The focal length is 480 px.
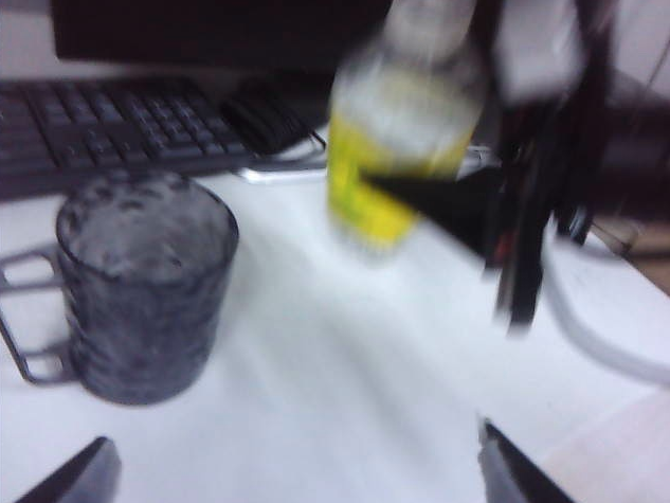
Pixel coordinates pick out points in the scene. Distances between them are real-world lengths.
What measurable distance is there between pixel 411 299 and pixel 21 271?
0.26 m

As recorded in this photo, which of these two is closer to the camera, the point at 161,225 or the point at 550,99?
the point at 550,99

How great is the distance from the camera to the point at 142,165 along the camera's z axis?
36.5 centimetres

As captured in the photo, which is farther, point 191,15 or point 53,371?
point 191,15

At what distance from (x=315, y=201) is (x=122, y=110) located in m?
0.18

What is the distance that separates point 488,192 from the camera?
214mm

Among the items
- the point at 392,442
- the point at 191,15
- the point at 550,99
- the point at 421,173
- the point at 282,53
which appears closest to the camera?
the point at 550,99

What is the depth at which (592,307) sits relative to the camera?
1.443ft

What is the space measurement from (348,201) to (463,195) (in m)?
0.07

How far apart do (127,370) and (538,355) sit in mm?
294

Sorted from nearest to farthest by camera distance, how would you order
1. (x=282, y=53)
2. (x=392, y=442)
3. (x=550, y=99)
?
1. (x=550, y=99)
2. (x=392, y=442)
3. (x=282, y=53)

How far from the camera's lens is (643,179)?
20.1 centimetres

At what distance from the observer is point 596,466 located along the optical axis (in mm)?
312

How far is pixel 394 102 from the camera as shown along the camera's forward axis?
22.3 cm

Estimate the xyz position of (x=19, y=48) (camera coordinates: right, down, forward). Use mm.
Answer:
(-251, -162, 386)

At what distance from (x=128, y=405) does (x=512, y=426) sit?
0.24 m

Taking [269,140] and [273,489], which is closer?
[273,489]

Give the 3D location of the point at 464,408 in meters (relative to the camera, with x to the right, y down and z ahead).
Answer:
(0.085, 0.103, 0.314)

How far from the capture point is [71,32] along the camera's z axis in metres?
0.32

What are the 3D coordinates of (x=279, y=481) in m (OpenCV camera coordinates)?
(-0.028, 0.117, 0.247)

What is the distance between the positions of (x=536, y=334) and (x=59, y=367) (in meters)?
0.34

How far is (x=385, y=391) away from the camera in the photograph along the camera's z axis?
30.6 cm

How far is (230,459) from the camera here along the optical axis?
0.25 meters
